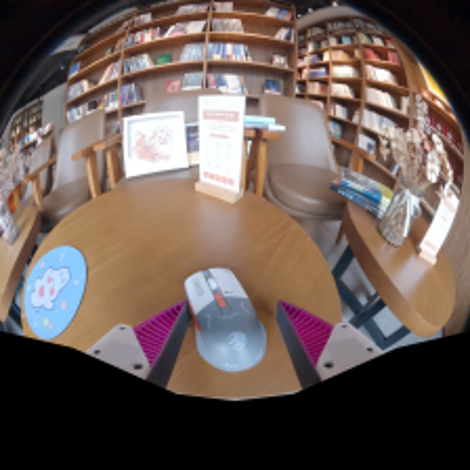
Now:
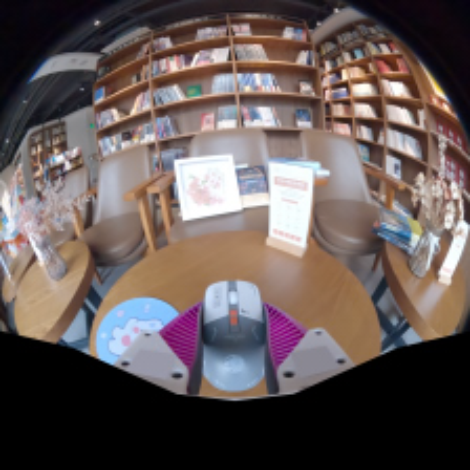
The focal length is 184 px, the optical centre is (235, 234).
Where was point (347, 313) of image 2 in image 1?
[288, 272]
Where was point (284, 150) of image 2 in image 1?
hidden
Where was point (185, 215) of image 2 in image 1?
[129, 171]
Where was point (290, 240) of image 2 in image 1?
[222, 184]
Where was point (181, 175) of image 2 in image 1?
[128, 132]
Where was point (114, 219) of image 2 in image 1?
[68, 184]
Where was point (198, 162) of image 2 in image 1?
[147, 119]
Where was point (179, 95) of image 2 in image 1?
[147, 63]
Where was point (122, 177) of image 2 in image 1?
[79, 141]
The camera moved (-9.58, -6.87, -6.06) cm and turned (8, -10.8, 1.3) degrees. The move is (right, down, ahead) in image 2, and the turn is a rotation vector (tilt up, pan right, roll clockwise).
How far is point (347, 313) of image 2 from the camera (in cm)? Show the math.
In image 1: (288, 272)
Lens distortion: too large to triangulate
Depth ≈ 28.3 cm
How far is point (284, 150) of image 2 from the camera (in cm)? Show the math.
In image 1: hidden, so can't triangulate
Depth ≈ 190.4 cm
